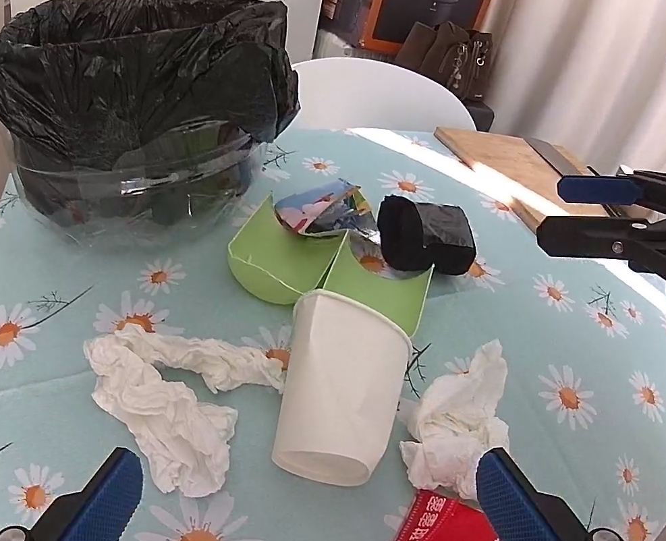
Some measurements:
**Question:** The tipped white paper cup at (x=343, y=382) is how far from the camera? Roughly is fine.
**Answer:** around 21 centimeters

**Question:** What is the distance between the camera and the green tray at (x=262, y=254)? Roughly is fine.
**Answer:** around 30 centimeters

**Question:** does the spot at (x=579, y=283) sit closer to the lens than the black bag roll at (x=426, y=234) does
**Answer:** no

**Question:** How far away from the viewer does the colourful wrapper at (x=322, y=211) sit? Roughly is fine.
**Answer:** around 32 centimeters

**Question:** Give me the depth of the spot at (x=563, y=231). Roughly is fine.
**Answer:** around 17 centimeters

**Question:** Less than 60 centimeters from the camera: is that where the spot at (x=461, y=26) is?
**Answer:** no

